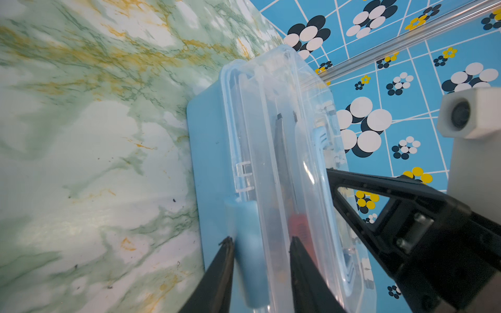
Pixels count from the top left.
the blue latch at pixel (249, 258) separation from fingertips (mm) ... 7
